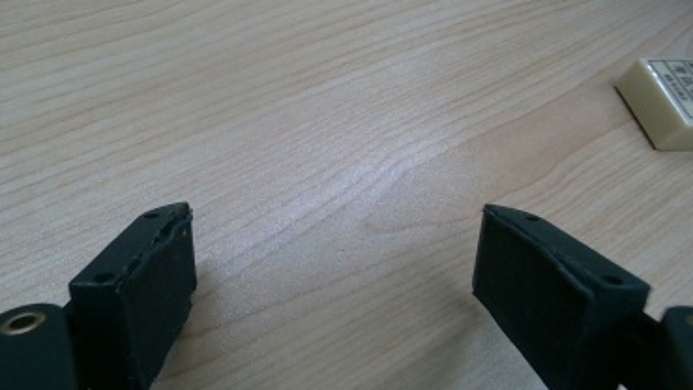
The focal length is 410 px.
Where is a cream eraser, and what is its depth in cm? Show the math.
Position in the image: (656, 85)
Endpoints: (654, 60), (654, 145)
Span in the image = 145 - 60 = 85 px
True span ≈ 3.0 cm
Depth = focal length × true span / span in the image = 410 × 3.0 / 85 = 14.5 cm
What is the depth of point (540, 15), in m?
0.17
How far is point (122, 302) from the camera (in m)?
0.06
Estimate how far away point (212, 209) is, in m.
0.12
